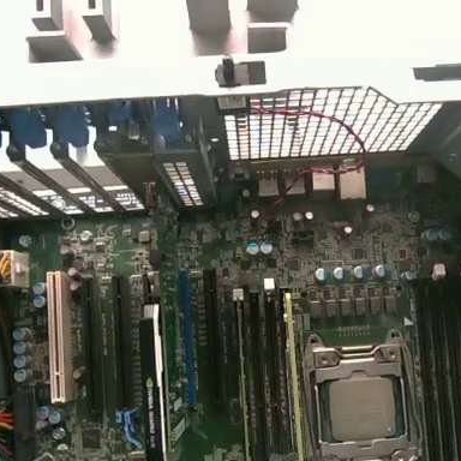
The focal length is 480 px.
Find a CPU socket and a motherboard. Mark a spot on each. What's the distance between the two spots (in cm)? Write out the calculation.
CPU socket: at (364, 408), depth ≈ 31.8 cm
Motherboard: at (263, 345), depth ≈ 32.3 cm
Offset across the image ≈ 8.0 cm
Depth offset = 32.3 - 31.8 = 0.5 cm
Distance = √(offset across the image² + depth offset²) = √(8.0² + 0.5²) = 8.0 cm
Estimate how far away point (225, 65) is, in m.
0.184
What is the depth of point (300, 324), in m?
0.327
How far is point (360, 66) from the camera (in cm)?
18.6
